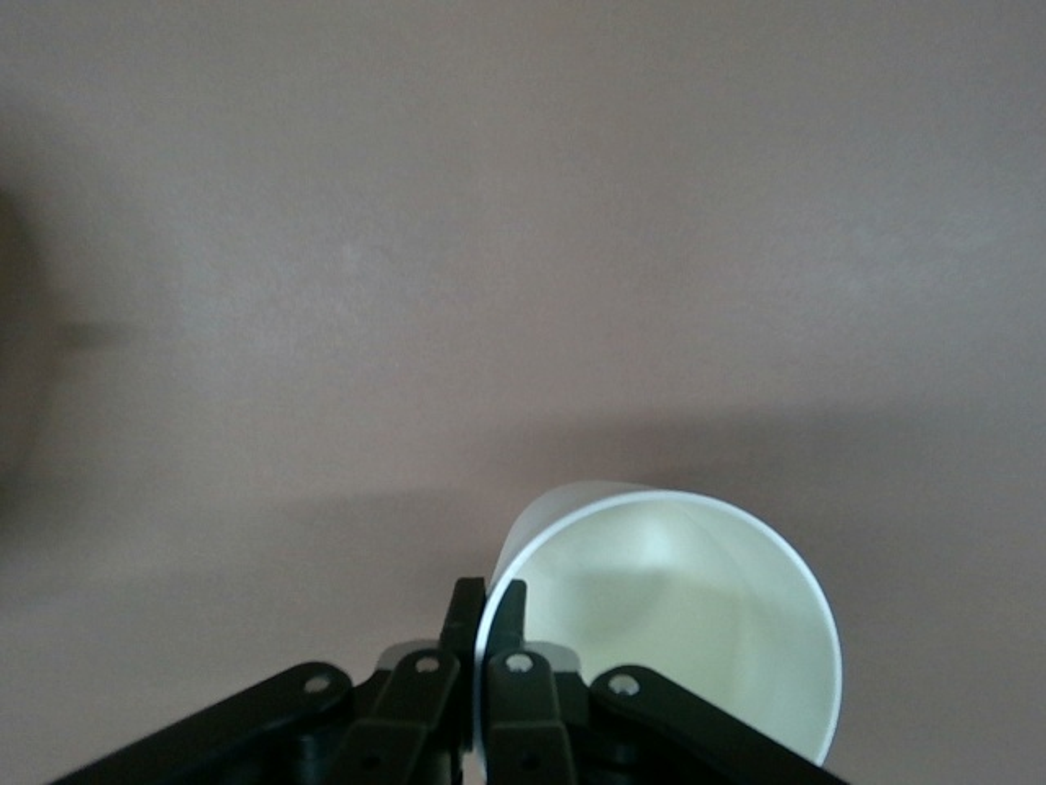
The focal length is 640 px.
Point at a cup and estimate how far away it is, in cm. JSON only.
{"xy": [670, 581], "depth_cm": 20.1}
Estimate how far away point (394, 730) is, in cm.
9.4
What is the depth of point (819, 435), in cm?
30.1
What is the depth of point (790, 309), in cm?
29.8
